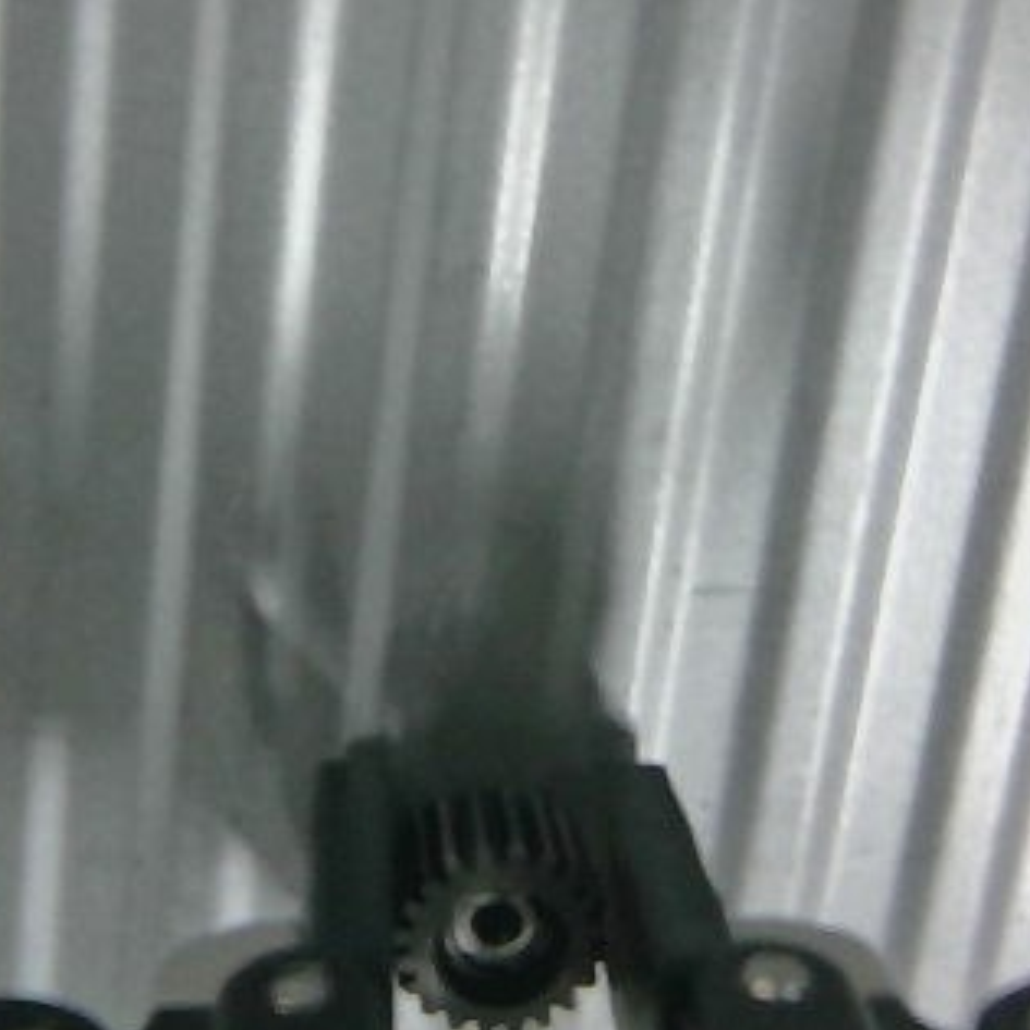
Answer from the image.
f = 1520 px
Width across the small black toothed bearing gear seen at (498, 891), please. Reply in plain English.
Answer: The real width of the small black toothed bearing gear seen at (498, 891) is roughly 1.6 cm.
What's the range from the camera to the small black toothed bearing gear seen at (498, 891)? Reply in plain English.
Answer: The range from the camera to the small black toothed bearing gear seen at (498, 891) is 13.8 cm.
